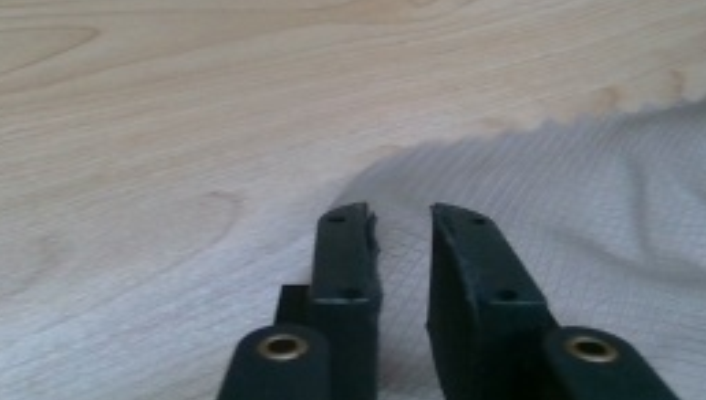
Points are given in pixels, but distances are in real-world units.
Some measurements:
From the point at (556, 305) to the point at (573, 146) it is 5.7 cm.
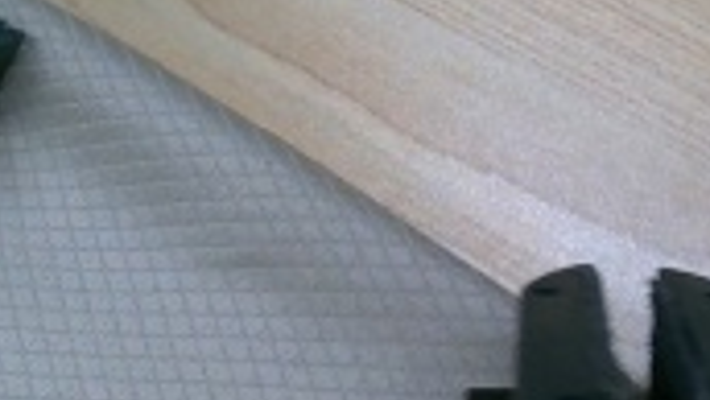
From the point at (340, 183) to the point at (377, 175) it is 0.6 cm.
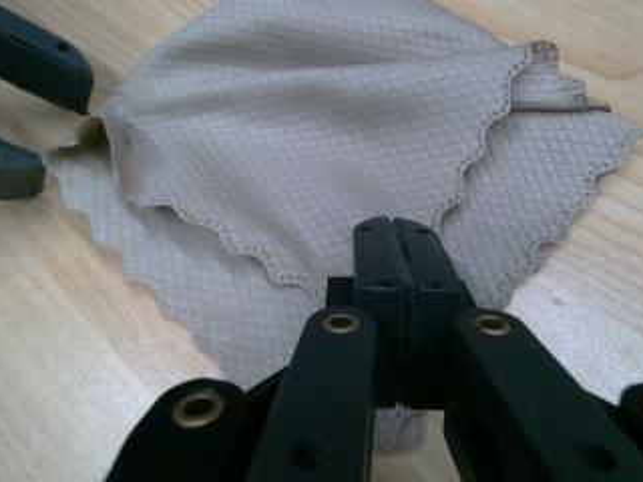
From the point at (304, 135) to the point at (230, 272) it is 4.7 cm.
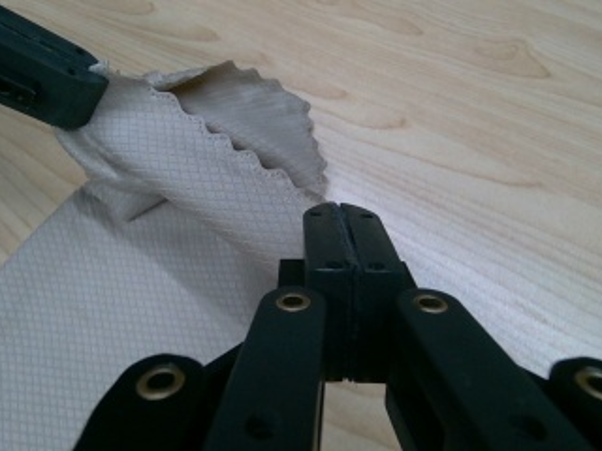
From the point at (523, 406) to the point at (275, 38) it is 22.0 cm.
